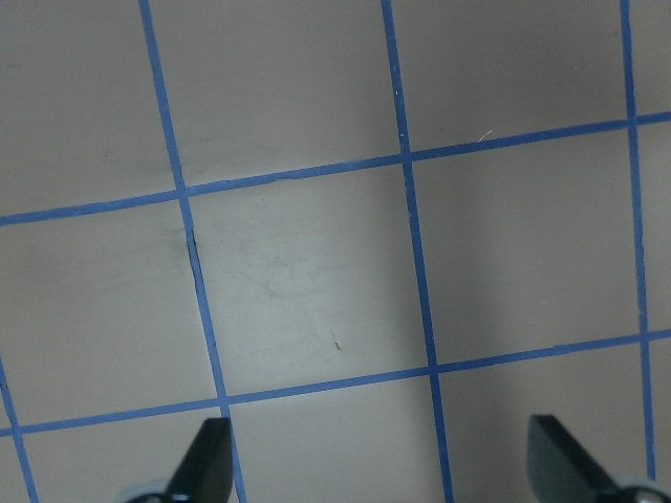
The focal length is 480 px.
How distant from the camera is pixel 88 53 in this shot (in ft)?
1.61

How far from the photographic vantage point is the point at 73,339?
536 mm

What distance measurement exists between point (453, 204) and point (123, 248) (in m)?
0.36

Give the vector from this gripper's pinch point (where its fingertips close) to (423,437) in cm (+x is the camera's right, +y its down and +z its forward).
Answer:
(8.4, 15.7, 39.9)

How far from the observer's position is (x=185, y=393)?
21.55 inches

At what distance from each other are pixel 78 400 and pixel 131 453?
0.09 meters

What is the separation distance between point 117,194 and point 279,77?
21.0cm

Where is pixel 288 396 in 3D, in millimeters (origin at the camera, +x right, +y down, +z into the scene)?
(-58, 166, 550)

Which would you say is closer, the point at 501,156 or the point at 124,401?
the point at 501,156

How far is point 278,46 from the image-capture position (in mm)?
494

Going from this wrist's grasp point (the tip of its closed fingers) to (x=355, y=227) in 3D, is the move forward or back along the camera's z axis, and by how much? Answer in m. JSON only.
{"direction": "forward", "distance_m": 0.362}

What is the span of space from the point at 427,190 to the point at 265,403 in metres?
0.30

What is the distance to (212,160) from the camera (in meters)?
0.51

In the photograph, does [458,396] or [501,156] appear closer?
[501,156]

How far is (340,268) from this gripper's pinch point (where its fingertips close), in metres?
0.37

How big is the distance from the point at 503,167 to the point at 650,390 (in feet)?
1.02

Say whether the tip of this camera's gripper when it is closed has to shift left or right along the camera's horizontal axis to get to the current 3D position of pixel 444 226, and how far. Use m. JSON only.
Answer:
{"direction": "right", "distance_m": 0.100}

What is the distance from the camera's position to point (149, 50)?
0.49 metres

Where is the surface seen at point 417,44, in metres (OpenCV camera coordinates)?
(0.079, -0.211, 0.495)

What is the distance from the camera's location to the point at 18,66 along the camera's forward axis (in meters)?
0.49

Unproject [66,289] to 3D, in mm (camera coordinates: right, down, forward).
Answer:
(-298, 43, 528)

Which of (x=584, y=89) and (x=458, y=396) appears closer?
(x=584, y=89)

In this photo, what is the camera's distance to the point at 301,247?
1.723 feet

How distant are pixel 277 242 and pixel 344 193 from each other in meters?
0.09

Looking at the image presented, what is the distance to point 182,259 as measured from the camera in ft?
1.72
